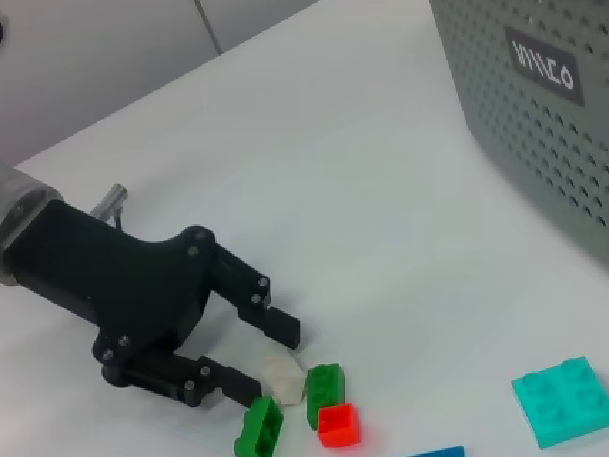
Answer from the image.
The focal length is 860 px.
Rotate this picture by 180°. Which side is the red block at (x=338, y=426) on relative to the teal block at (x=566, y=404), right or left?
Right

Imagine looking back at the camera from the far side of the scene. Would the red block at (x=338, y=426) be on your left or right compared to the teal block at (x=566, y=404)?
Right

